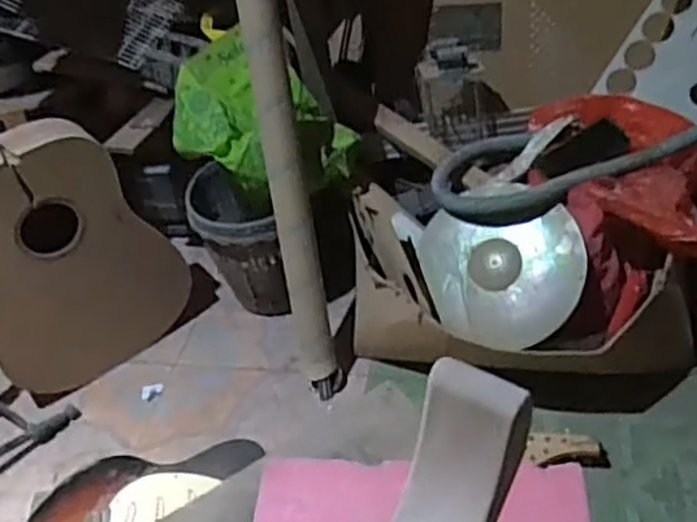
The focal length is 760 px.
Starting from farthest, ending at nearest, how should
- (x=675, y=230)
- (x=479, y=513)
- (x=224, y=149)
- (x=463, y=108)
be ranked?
(x=463, y=108)
(x=224, y=149)
(x=675, y=230)
(x=479, y=513)

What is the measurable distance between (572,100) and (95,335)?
3.300 ft

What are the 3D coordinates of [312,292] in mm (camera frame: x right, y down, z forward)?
(-64, 57, 1355)

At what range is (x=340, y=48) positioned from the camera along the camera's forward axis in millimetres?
1601

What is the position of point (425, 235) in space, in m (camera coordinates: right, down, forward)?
(0.137, -0.045, 1.336)

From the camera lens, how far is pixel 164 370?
1501 mm

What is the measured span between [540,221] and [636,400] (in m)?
0.34

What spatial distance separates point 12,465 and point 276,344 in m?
0.52

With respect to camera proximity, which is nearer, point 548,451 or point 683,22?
point 548,451

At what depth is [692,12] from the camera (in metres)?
1.42

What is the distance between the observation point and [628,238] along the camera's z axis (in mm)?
1279

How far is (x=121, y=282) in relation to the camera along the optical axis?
1.45m

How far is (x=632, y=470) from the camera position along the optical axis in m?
1.21

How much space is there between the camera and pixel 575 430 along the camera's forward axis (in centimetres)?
122.7

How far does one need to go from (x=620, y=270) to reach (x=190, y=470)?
80.1cm

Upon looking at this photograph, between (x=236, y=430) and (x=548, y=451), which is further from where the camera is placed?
(x=236, y=430)

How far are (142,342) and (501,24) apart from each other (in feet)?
3.20

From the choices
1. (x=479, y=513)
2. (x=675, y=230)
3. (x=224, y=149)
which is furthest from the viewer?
(x=224, y=149)

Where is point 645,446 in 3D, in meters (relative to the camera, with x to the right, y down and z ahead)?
(0.495, 0.309, 1.242)

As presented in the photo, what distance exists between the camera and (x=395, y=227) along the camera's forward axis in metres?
1.36

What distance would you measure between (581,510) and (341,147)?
802 millimetres

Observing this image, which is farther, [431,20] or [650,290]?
[431,20]

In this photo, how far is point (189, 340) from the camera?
5.069 feet
